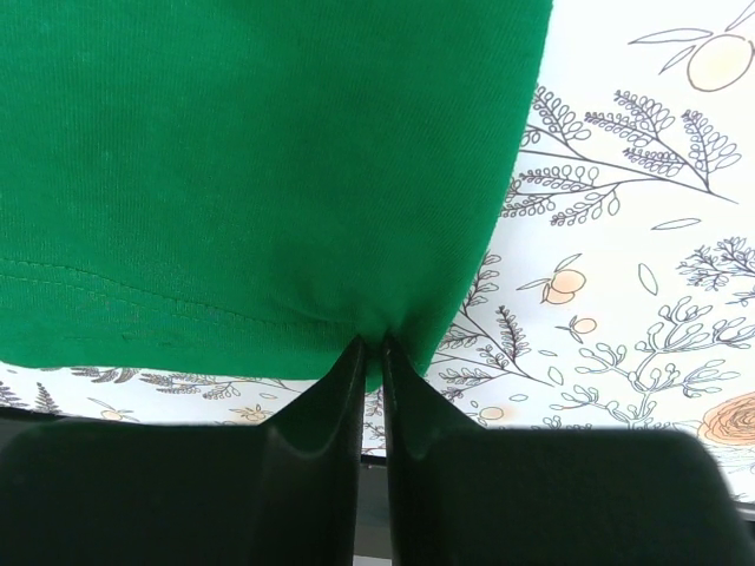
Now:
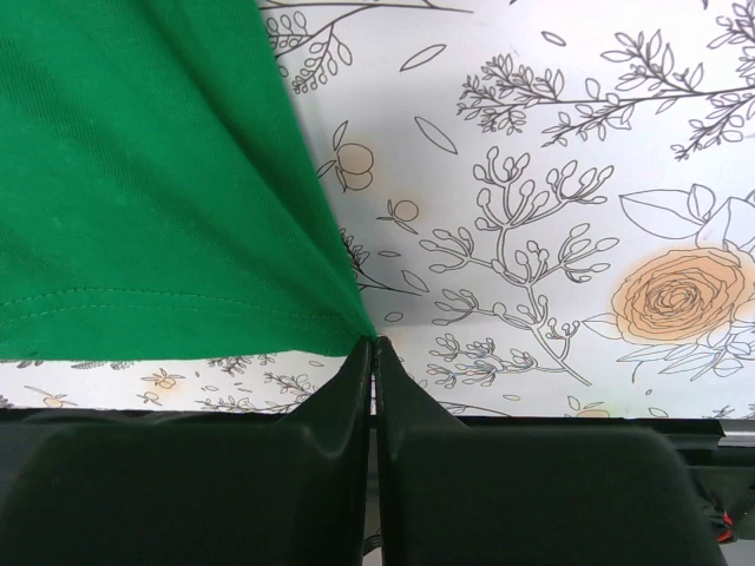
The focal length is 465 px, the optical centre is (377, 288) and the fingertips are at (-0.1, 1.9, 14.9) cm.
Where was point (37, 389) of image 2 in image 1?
[100, 402]
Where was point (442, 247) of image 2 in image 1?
[597, 356]
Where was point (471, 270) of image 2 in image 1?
[608, 376]
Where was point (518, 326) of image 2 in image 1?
[619, 419]
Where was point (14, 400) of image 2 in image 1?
[67, 408]
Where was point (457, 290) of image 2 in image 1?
[586, 387]
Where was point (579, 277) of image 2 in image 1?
[692, 394]
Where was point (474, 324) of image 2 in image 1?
[584, 413]
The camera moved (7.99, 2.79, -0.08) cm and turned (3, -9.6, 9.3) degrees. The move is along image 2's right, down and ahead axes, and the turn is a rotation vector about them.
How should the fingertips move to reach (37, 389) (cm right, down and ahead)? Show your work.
In image 1: (100, 402)
Lens distortion: small
Without the rotation = (100, 402) rotated by (-3, 9.6, -9.3) degrees = (215, 453)
Parallax in x = 215 - 37 = 178 px
Pixels from centre = 215 - 377 = -162 px
Depth = (focal length * move right - pixels from centre * move ahead) / parallax = (465 * 7.99 - (-162) * (-0.08)) / 178 = (3715.35 - 12.96) / 178 = 3702.39 / 178 = 20.8 cm
Right of the camera ~ -15.5 cm
Down from the camera ~ 4.6 cm
Offset = (right, down, depth) - fingertips = (-15.5, 4.6, 20.8) - (-0.1, 1.9, 14.9) = (-15.4, 2.7, 5.9) cm
Between the fingers? no
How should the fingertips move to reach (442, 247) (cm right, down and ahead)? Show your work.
In image 1: (597, 356)
Lens distortion: small
Without the rotation = (597, 356) rotated by (-3, 9.6, -9.3) degrees = (715, 342)
Parallax in x = 715 - 442 = 273 px
Pixels from centre = 715 - 377 = 338 px
Depth = (focal length * move right - pixels from centre * move ahead) / parallax = (465 * 7.99 - 338 * (-0.08)) / 273 = (3715.35 - (-27.04)) / 273 = 3742.39 / 273 = 13.7 cm
Right of the camera = (x - centre x) * depth / focal length = (442 - 377) * 13.7 / 465 = 1.9 cm
Down from the camera = (y - centre y) * depth / focal length = (247 - 288) * 13.7 / 465 = -1.2 cm
Offset = (right, down, depth) - fingertips = (1.9, -1.2, 13.7) - (-0.1, 1.9, 14.9) = (2.0, -3.1, -1.2) cm
Between the fingers? no
